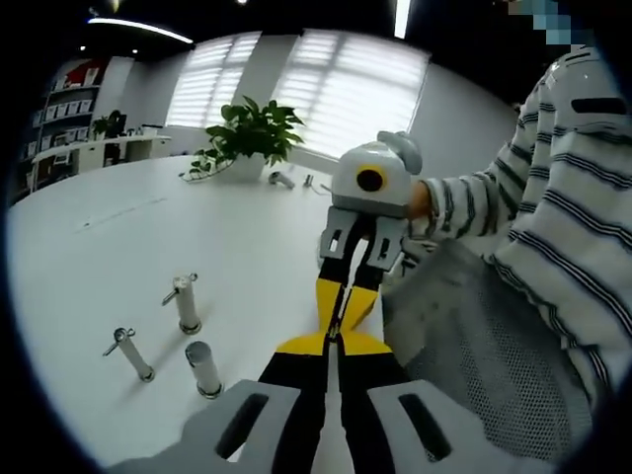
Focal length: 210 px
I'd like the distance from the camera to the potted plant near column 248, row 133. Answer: 67.5 cm.
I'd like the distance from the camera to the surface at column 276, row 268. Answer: 33.4 cm.
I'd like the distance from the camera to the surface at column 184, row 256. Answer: 27.0 cm.
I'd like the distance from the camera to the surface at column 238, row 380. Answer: 14.7 cm.
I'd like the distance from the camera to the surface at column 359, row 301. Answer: 15.4 cm.
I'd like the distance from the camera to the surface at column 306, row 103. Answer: 210.8 cm.
